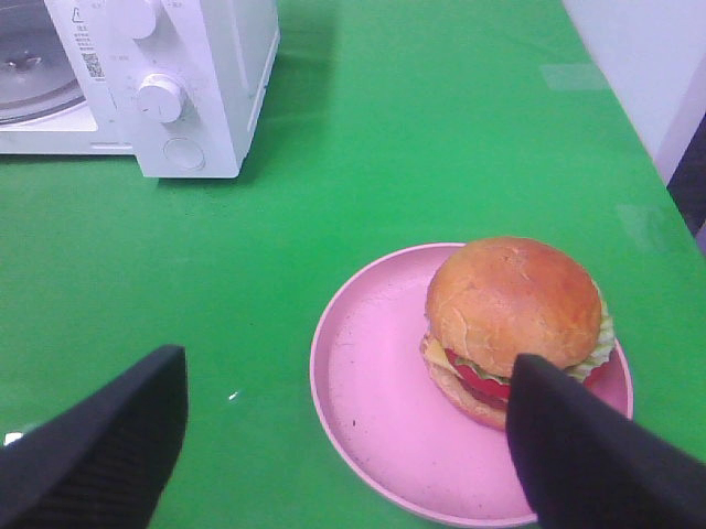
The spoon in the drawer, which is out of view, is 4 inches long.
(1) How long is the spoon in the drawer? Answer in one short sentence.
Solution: The spoon in the drawer is 4 inches long.
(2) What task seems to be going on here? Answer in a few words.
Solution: Handling a burger on a plate
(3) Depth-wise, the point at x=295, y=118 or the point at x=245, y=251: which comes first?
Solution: point at x=245, y=251
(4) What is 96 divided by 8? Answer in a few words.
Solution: It is 12
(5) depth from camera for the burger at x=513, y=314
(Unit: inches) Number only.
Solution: 12.3
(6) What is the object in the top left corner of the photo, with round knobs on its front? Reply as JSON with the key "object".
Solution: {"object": "white appliance"}
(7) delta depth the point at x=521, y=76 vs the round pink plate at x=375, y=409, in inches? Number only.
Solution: 10.7
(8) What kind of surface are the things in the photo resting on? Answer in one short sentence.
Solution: They are resting on a flat green surface.
